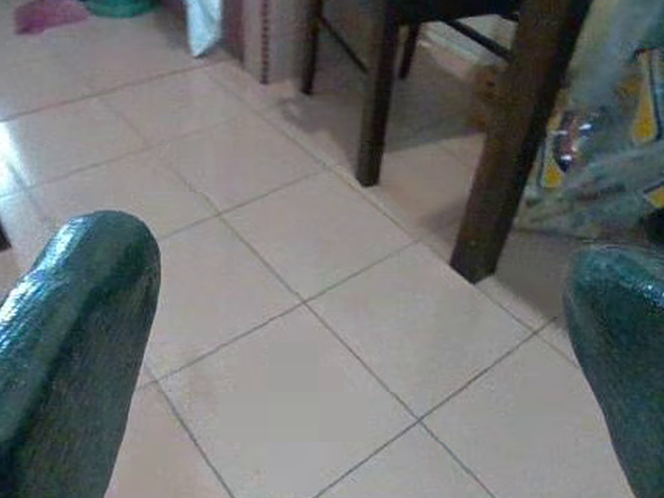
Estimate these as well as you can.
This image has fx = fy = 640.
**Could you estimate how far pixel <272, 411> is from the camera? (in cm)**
Somewhere near 92.8 centimeters.

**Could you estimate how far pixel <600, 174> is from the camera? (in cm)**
Somewhere near 113.4 centimeters.

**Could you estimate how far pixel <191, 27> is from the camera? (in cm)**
Somewhere near 161.2 centimeters.

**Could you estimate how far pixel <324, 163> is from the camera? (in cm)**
Somewhere near 136.4 centimeters.

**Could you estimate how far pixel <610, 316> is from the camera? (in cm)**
Somewhere near 8.9 centimeters.

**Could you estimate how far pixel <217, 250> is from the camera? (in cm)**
Somewhere near 114.7 centimeters.

